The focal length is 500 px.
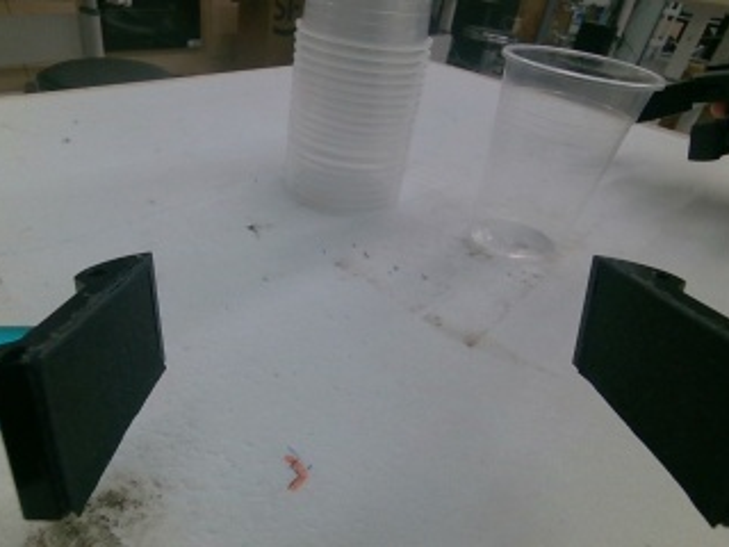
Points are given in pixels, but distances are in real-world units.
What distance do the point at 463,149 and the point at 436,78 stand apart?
247 millimetres

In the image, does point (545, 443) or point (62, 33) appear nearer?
point (545, 443)

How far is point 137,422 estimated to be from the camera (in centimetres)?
14.4

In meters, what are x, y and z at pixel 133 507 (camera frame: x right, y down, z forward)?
(-0.060, 0.061, 0.123)

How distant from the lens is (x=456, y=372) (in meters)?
0.19

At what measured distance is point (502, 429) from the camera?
0.557 ft

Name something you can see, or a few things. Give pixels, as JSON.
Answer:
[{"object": "single clear plastic cup", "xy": [552, 149]}]

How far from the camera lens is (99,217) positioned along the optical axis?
0.23 metres

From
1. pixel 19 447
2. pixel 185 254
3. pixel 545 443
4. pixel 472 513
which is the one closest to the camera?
pixel 19 447

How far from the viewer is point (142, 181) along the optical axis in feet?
0.89

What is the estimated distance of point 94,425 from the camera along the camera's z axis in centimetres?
7.0

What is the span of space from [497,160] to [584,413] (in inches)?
5.17

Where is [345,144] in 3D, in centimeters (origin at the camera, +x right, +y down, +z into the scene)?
(-1.0, -6.6, 25.4)

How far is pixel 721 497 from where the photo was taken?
7.1cm

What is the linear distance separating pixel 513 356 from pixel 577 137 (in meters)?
0.11

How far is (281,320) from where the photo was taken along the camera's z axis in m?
0.20

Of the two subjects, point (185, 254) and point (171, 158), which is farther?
point (171, 158)

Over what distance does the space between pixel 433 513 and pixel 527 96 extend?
182mm
